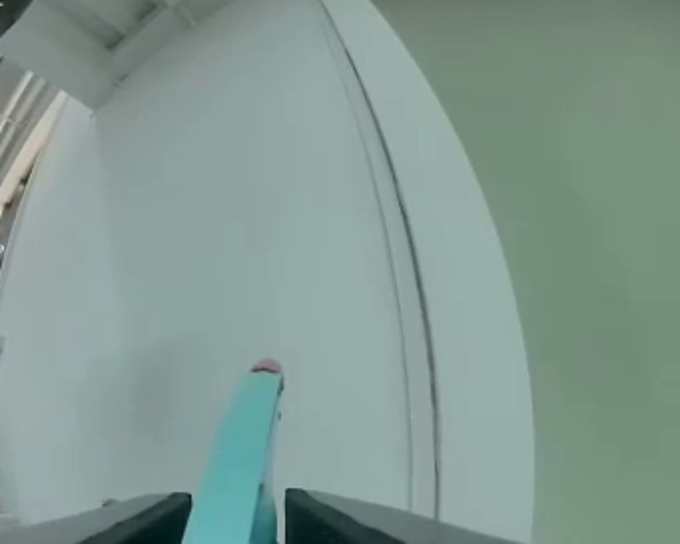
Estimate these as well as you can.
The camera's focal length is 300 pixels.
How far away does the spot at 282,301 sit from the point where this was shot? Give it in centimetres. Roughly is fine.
44
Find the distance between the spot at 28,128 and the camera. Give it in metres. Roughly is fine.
2.91
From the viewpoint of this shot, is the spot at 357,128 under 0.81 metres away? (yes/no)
Yes.
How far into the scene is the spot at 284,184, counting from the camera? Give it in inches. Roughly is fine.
21
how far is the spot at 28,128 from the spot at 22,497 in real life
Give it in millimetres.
5261
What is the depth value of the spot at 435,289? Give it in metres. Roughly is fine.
0.36
